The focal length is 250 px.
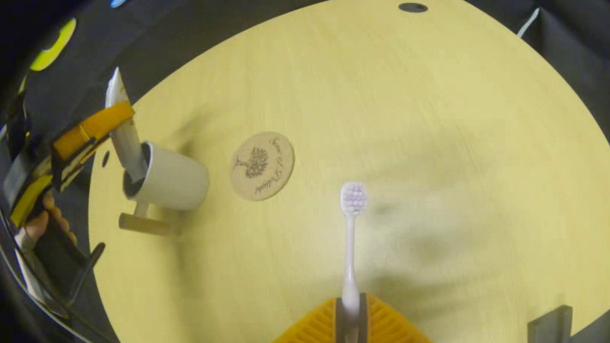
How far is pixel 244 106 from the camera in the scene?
0.36 metres

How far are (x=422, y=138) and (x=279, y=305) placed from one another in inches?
10.05

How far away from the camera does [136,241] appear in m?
0.36

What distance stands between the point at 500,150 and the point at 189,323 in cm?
47.0

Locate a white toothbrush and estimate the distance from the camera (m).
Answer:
[350, 243], 0.141 m

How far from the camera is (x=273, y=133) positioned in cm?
31.3

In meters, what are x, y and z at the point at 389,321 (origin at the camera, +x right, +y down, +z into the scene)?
(0.040, 0.082, 0.094)

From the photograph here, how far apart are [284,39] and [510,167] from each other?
0.43m

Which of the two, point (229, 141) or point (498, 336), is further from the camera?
point (229, 141)

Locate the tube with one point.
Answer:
(130, 153)

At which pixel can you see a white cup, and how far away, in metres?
(171, 183), 0.266 metres

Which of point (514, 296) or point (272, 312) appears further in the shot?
point (272, 312)

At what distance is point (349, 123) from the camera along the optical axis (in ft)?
0.92

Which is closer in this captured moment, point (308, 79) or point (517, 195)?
point (517, 195)

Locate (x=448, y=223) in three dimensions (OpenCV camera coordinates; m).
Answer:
(0.135, 0.051, 0.200)

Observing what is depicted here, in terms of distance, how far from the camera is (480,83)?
0.24 metres

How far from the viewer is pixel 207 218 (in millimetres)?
304

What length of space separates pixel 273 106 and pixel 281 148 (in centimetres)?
8.3

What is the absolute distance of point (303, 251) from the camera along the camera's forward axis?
24.1cm

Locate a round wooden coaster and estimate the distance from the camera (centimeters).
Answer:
[261,165], 29.8 centimeters

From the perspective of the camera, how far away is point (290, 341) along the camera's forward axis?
8.2cm

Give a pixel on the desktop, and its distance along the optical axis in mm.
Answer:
(439, 152), 230 mm
